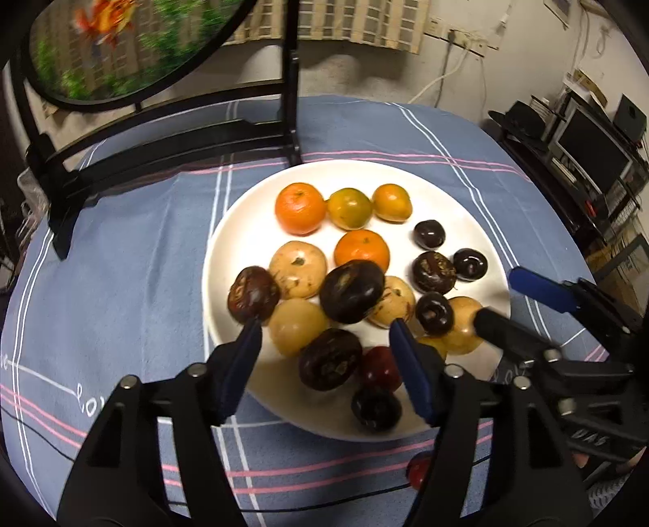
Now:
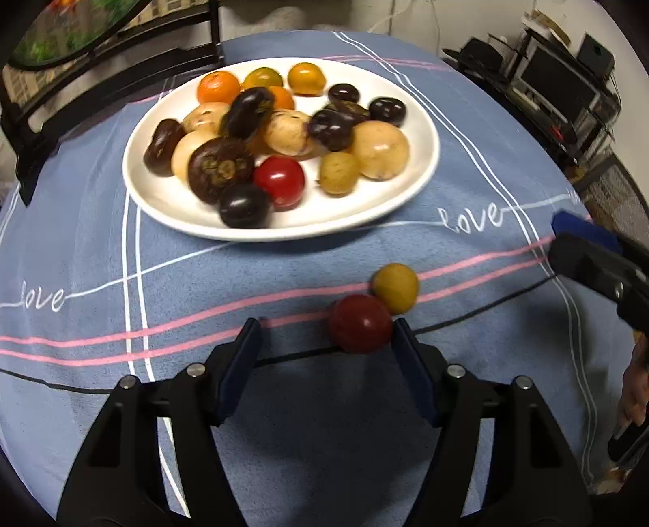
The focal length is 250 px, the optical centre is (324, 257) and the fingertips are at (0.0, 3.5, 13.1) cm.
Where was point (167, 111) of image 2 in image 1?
[241, 225]
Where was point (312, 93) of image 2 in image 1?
[397, 220]
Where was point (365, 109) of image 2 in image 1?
[451, 264]
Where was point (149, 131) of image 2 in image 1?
[224, 255]
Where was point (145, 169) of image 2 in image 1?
[230, 320]
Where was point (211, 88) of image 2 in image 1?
[295, 210]
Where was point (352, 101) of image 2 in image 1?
[439, 247]
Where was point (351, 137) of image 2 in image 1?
[451, 327]
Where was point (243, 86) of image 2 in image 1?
[330, 208]
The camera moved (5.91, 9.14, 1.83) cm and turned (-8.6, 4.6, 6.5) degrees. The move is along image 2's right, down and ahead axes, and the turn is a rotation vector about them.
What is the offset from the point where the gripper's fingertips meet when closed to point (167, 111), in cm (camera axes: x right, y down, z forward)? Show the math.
Match in image 1: (241, 225)
Lens distortion: too large to triangulate
Estimated depth: about 17.3 cm
Right of the camera: about -15.0 cm
Down from the camera: about -13.9 cm
From the fingertips = (right, down, depth) - fingertips = (-15.0, -13.9, 17.3) - (0.0, 3.5, 13.1) = (-15.0, -17.4, 4.2) cm
Would the fingertips close on that exact spot? no
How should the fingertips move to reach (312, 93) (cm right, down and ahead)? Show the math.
Match in image 1: (397, 220)
Lens distortion: too large to triangulate
Estimated depth: about 21.7 cm
Right of the camera: about -1.3 cm
Down from the camera: about -16.9 cm
From the fingertips = (right, down, depth) - fingertips = (-1.3, -16.9, 21.7) - (0.0, 3.5, 13.1) = (-1.3, -20.4, 8.6) cm
Would the fingertips close on that exact spot? no
